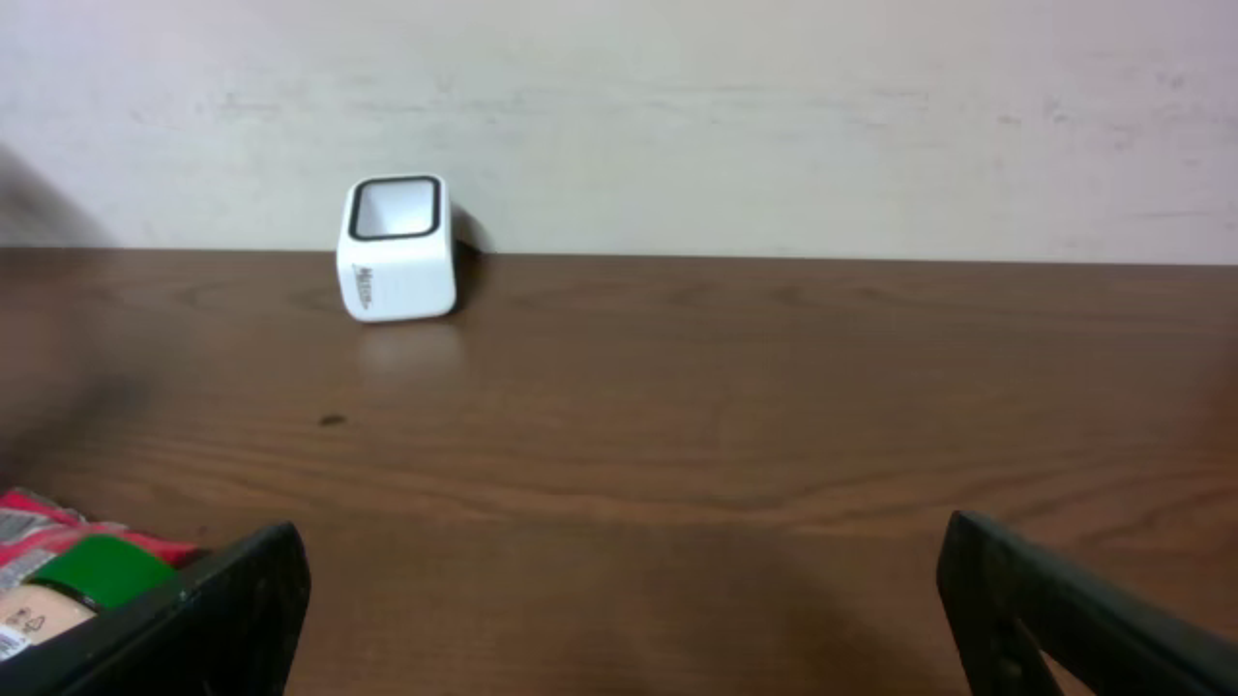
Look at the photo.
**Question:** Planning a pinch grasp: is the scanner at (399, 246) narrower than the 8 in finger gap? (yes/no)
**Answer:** yes

